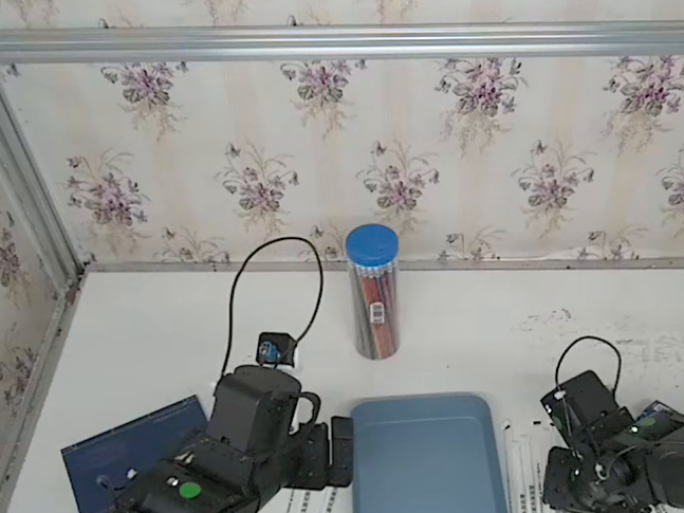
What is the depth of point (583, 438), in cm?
76.3
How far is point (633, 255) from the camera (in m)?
1.274
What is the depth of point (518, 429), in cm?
103.7
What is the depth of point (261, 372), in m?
0.641
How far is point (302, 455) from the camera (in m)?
0.727
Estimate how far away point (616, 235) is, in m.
1.250
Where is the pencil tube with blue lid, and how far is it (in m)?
(373, 250), 0.978 m
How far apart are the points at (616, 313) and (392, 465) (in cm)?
43.0
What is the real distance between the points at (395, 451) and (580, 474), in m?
0.293
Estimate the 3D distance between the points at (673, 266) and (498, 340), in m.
0.353
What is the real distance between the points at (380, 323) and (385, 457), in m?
0.182
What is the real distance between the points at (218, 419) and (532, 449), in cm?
52.5
